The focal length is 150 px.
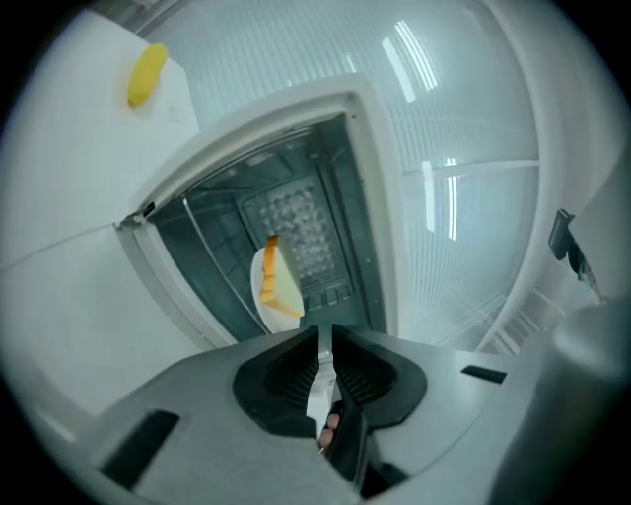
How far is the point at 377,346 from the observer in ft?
0.223

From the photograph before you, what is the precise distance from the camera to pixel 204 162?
90mm

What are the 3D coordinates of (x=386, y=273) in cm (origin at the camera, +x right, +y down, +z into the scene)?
(6.8, 2.1, 14.4)

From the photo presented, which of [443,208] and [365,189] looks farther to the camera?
[443,208]

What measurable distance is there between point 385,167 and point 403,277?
0.350ft

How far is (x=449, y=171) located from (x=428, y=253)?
0.936 feet

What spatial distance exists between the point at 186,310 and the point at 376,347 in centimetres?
21.3

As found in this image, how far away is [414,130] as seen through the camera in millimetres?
288

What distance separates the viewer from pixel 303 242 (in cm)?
37.0

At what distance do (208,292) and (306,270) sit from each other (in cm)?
26.2

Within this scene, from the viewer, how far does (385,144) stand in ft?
0.295

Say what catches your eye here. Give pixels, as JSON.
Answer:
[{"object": "white plate", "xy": [278, 320]}]

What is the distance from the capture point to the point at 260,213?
32.2cm

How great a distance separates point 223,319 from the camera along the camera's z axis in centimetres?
17.7

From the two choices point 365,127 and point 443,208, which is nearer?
point 365,127

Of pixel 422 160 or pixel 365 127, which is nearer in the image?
pixel 365 127

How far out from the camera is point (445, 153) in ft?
1.022

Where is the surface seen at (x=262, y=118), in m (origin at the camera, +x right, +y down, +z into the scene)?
(-0.042, -0.096, 0.081)
